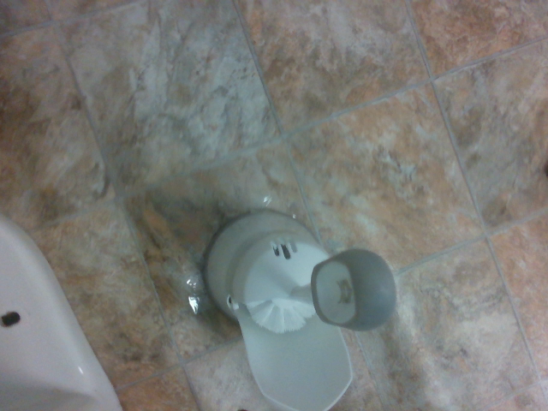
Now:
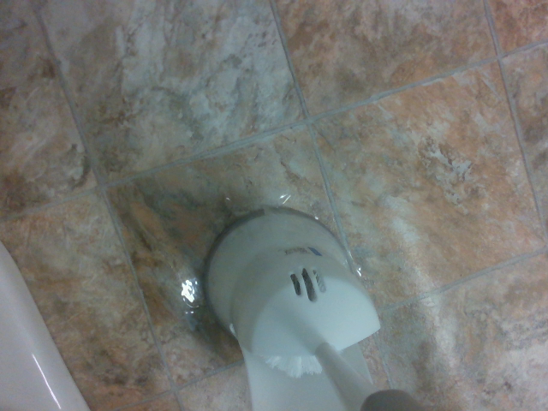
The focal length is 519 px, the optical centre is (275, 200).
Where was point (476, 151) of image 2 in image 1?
[419, 155]
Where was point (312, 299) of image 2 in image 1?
[287, 257]
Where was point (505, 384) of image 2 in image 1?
[461, 350]
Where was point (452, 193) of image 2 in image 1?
[402, 192]
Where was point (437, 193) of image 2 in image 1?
[390, 191]
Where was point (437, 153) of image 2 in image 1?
[387, 159]
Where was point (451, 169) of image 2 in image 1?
[400, 172]
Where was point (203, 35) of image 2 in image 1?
[197, 72]
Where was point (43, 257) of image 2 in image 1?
[72, 256]
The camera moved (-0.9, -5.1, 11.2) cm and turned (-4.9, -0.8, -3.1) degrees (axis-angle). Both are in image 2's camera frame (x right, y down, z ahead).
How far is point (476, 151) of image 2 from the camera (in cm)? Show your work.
Match in image 1: (419, 155)
Lens distortion: small
Without the rotation = (419, 155) rotated by (4.9, 0.8, 3.1) degrees = (432, 118)
Disparity in x = 432 - 476 = -44 px
Pixels from centre = 432 - 275 = 157 px
Depth = (focal length * move right - pixels from centre * move ahead) / disparity = (519 * (-0.9) - 157 * 11.2) / (-44) = (-467.1 - 1758.4) / (-44) = -2225.5 / (-44) = 50.6 cm
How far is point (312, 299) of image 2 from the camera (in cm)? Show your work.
Match in image 1: (287, 257)
Lens distortion: small
Without the rotation = (287, 257) rotated by (4.9, 0.8, 3.1) degrees = (292, 213)
Disparity in y = 213 - 299 = -86 px
Pixels from centre = 213 - 200 = 13 px
Depth = (focal length * move down - pixels from centre * move ahead) / disparity = (519 * (-5.1) - 13 * 11.2) / (-86) = (-2646.9 - 145.6) / (-86) = -2792.5 / (-86) = 32.5 cm
